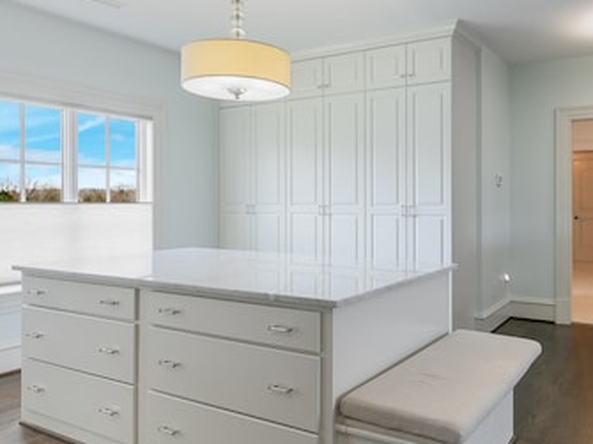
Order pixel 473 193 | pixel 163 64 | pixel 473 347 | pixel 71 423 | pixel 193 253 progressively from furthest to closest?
pixel 163 64, pixel 473 193, pixel 193 253, pixel 71 423, pixel 473 347

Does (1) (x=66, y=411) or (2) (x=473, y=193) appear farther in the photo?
(2) (x=473, y=193)

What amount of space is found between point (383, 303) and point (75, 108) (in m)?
3.33

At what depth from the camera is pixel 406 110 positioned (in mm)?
3961

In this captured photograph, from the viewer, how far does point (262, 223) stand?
5057 mm

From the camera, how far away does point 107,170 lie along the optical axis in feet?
15.3

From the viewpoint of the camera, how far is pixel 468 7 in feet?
11.1

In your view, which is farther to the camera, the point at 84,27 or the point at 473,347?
the point at 84,27

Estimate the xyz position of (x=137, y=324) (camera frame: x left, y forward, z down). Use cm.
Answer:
(67, 239, 44)

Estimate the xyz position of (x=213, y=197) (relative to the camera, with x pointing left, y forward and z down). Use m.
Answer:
(0.81, 5.42, -0.27)

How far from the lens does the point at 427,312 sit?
238cm

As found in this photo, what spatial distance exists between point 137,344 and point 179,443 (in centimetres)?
46

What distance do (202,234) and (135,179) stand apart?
84 centimetres

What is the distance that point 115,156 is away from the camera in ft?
15.5

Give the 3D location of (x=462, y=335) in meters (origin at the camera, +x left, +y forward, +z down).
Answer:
(-0.83, 2.46, 0.56)

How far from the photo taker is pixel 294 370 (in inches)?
73.1

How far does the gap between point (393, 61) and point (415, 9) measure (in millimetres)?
583

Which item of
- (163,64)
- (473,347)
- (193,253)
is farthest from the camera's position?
(163,64)

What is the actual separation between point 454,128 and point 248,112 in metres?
2.16

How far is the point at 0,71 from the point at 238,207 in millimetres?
2217

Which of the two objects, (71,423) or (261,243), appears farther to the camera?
(261,243)

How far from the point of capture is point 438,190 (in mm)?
3841

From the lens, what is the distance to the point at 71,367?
268 centimetres
